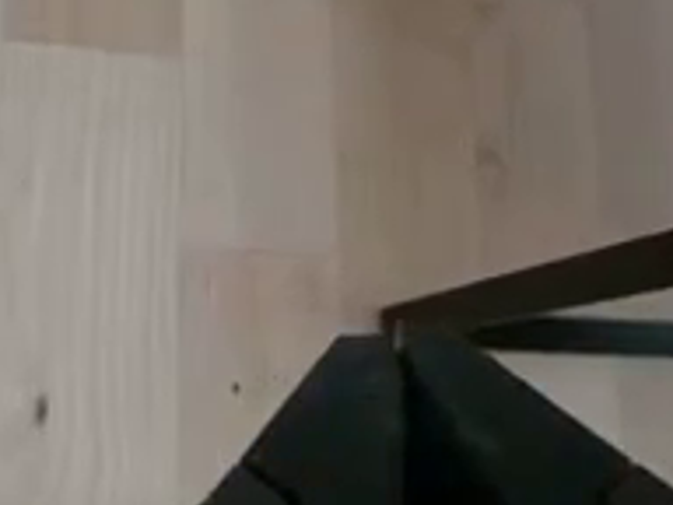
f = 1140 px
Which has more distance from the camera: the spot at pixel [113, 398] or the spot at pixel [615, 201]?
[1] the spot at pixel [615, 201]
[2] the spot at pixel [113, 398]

1

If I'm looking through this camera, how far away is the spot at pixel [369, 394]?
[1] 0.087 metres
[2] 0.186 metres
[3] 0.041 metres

1

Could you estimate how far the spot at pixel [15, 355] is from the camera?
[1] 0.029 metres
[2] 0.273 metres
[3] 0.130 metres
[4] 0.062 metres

2

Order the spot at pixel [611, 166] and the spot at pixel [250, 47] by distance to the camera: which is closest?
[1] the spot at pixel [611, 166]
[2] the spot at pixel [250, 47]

2

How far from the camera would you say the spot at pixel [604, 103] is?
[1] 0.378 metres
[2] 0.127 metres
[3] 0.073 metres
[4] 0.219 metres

1

